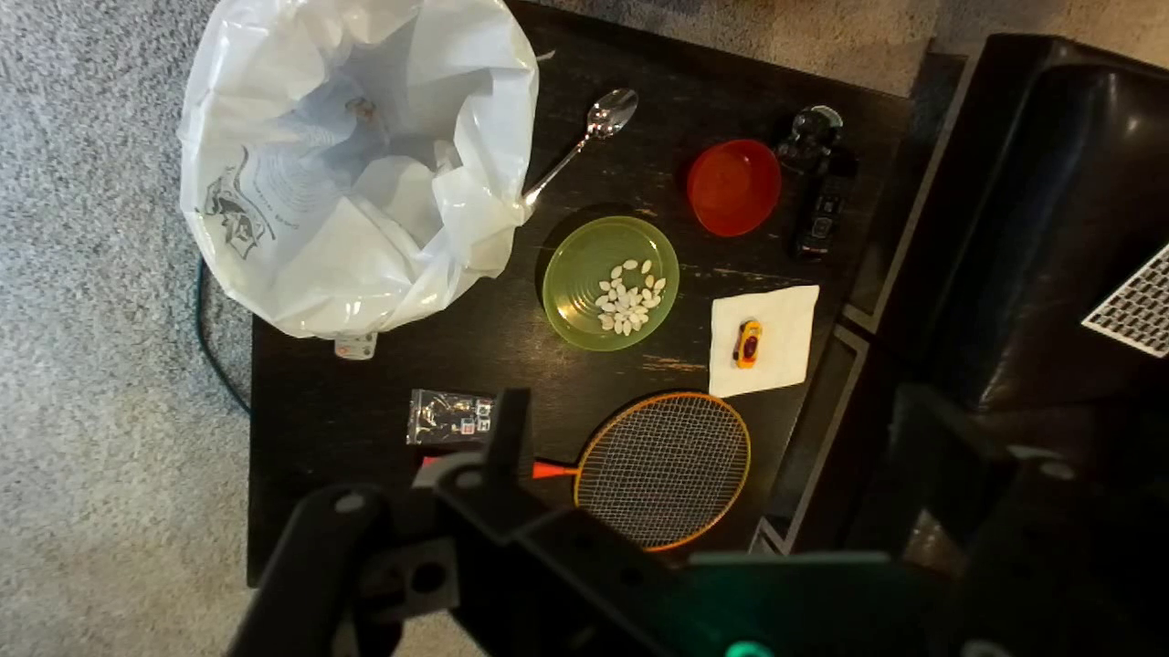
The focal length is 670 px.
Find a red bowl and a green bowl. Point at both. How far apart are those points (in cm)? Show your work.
Red bowl: at (734, 187), depth: about 86.5 cm
Green bowl: at (575, 265), depth: about 85.8 cm
Difference in the image plane: about 22.9 cm
Depth difference = 86.5 - 85.8 = 0.7 cm
Distance = sqrt(difference in the image plane^2 + depth difference^2) = sqrt(22.9^2 + 0.7^2) = 22.9 cm
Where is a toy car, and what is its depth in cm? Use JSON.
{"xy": [747, 344], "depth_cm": 98.4}
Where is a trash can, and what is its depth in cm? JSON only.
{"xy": [302, 283], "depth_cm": 47.4}
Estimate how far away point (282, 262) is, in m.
0.494
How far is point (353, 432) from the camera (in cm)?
86.7
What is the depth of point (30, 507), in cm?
122.9
